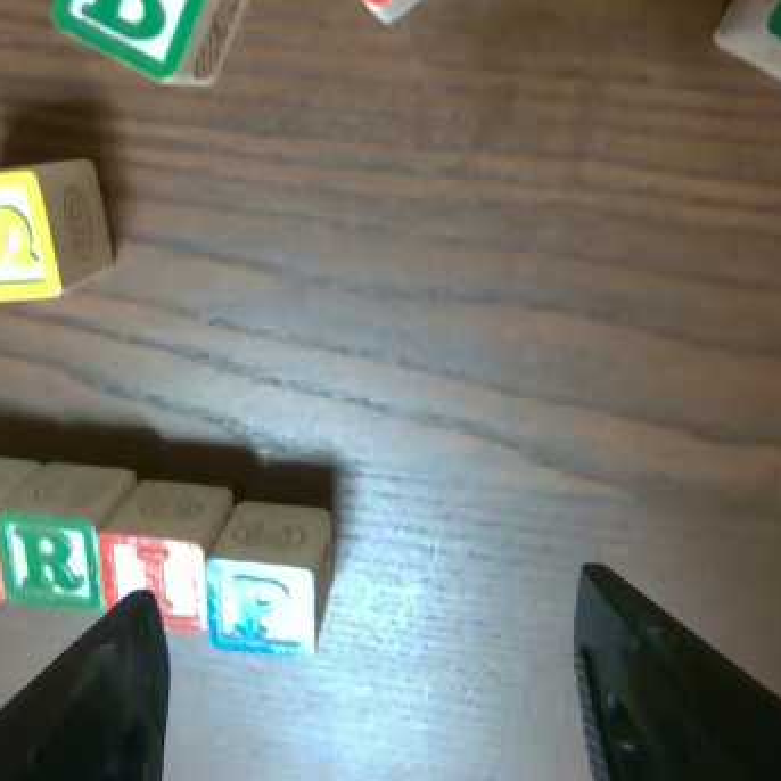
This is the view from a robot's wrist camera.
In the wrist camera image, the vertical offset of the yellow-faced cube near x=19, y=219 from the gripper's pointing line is 0.031 meters up.
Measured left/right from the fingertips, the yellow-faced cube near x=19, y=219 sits 0.078 meters left.
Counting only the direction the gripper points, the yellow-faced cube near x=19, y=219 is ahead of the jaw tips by 0.099 meters.
